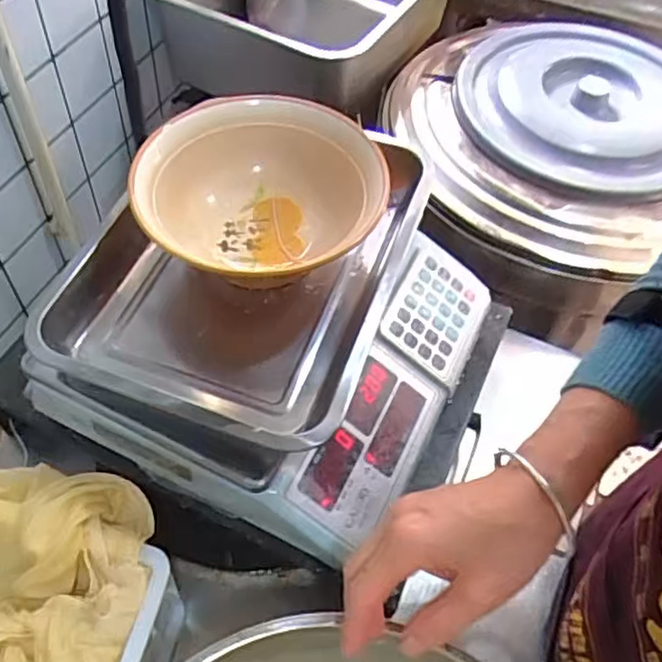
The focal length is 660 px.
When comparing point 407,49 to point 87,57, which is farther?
point 407,49

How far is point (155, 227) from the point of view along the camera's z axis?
0.510 meters

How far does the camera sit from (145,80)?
3.314ft

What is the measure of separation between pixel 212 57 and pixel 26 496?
2.169ft

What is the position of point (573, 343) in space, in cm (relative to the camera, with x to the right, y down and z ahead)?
(31.6, 1.6, 88.7)

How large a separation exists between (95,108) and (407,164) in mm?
528

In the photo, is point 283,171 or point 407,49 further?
point 407,49

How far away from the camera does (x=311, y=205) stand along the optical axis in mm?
609

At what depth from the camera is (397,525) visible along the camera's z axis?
1.213ft

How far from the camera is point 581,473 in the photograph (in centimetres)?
36.1

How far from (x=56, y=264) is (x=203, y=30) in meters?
0.397

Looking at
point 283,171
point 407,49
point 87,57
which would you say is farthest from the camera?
point 407,49

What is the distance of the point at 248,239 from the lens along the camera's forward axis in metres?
0.590

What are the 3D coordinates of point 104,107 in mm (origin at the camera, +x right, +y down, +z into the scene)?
(-331, -328, 943)

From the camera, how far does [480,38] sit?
98.7cm

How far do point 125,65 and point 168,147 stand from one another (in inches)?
9.89

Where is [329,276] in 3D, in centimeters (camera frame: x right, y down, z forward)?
(-0.2, -4.8, 59.0)

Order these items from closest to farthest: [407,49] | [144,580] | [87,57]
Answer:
[144,580] → [87,57] → [407,49]

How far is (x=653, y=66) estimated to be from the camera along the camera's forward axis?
35.91 inches

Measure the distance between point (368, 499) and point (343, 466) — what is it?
3.4 cm

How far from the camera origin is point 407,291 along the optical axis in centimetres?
62.9

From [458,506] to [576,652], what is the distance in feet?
0.795
